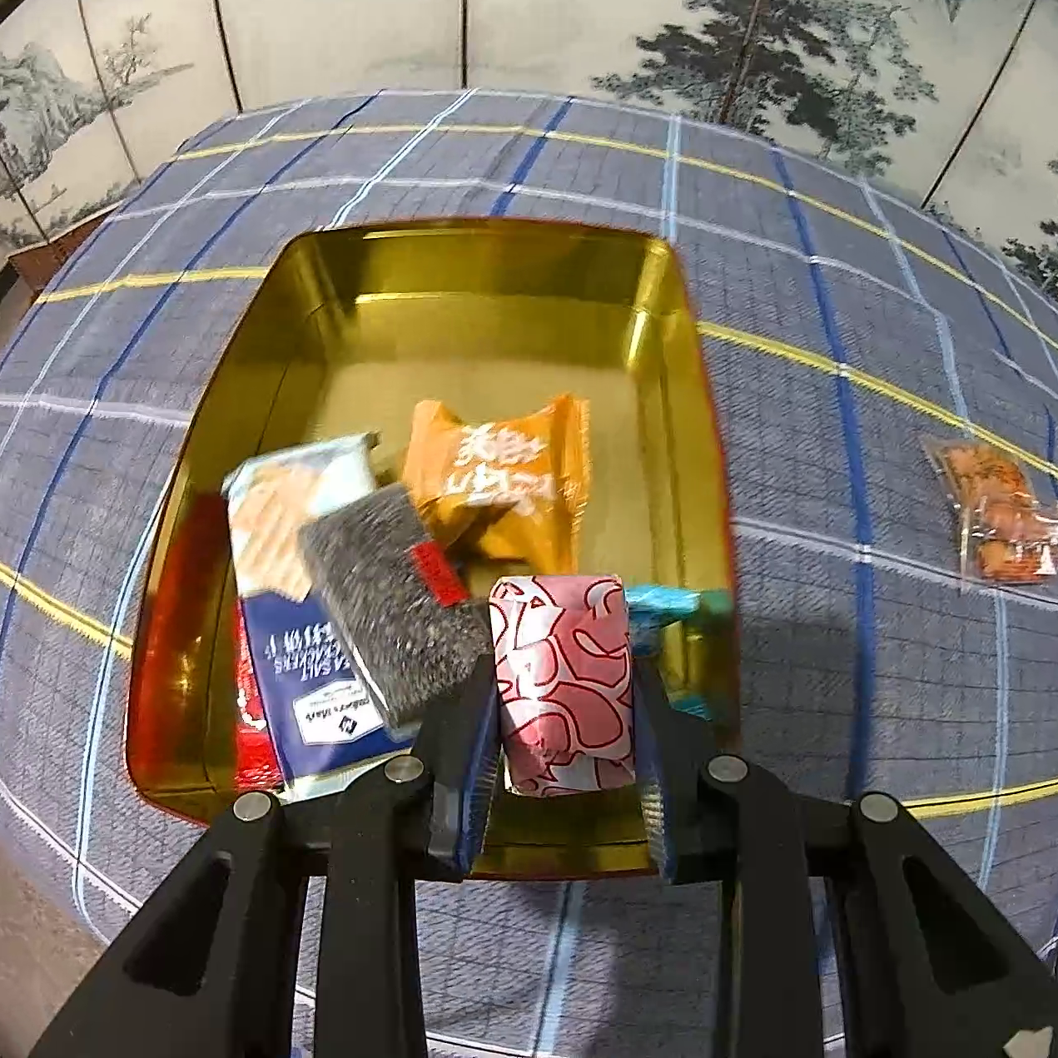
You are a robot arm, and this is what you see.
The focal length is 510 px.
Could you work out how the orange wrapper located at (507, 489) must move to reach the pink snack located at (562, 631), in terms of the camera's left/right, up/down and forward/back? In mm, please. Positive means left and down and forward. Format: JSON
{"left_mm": -17, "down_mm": 35, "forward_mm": -42}
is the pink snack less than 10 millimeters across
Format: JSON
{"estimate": false}
